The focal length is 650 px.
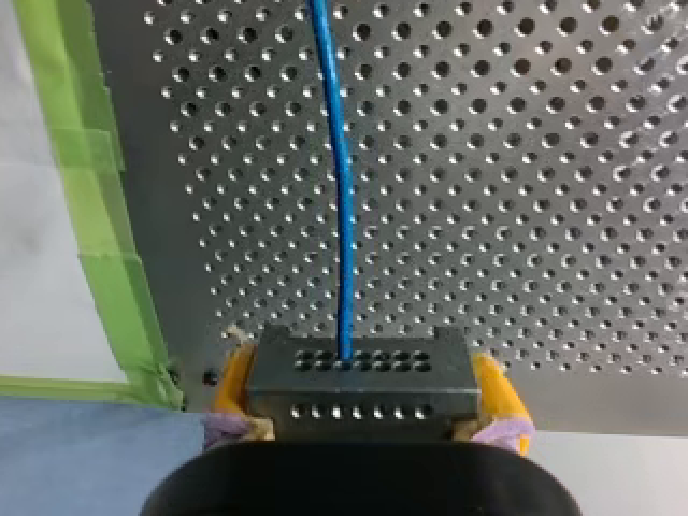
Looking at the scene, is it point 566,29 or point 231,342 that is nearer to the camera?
point 566,29

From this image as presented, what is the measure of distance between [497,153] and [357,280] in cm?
12.3

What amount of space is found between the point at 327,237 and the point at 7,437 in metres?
0.405

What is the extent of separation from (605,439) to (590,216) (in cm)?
20.5

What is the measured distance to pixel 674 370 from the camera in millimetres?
436

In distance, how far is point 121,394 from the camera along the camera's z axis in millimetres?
534

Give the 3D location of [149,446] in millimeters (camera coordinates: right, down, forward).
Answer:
(-183, 177, 609)

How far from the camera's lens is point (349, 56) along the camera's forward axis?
0.341 metres

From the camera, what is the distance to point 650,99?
1.096ft

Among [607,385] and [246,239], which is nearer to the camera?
[246,239]

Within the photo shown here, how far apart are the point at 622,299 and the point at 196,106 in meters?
0.286

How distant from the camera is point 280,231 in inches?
16.29

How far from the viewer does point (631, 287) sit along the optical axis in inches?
15.94

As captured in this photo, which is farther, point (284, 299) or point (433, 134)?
point (284, 299)

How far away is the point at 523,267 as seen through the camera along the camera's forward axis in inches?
15.87

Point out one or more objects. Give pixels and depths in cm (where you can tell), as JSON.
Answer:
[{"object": "dark grey connector block", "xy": [360, 379], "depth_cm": 11.6}, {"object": "blue cable", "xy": [338, 170]}]

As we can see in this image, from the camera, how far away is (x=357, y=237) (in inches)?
16.00

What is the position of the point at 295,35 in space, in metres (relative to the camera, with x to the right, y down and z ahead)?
(-0.025, -0.115, 0.338)
